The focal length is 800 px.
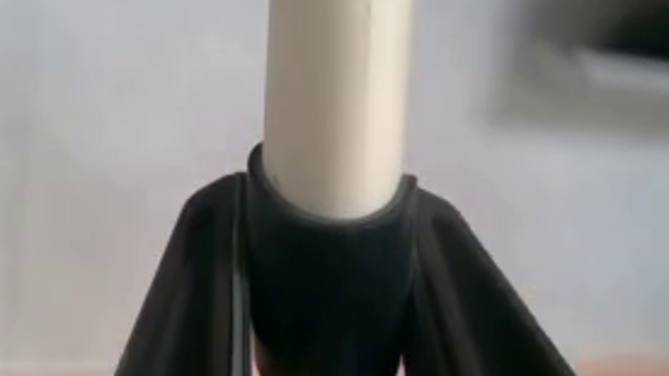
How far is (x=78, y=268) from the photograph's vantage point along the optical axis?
75.1 centimetres

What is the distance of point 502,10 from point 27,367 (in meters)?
0.601

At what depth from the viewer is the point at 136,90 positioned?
0.699 meters

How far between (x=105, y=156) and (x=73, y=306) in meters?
0.166

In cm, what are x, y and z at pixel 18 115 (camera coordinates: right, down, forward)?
(-27.4, -6.3, 66.3)

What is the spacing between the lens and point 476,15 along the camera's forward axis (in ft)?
2.652

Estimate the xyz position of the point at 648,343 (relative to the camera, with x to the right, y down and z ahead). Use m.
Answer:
(0.465, 0.233, 1.197)

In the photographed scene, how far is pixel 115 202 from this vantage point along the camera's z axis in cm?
73.7

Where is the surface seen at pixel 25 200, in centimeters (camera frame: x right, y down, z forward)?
(-28.4, 1.1, 70.0)

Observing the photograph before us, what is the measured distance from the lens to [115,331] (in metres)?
0.788

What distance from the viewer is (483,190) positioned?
3.016 feet

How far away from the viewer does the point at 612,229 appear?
40.95 inches

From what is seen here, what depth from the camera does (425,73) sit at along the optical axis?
81.1 centimetres

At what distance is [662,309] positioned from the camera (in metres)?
1.167

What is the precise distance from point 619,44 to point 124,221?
499mm
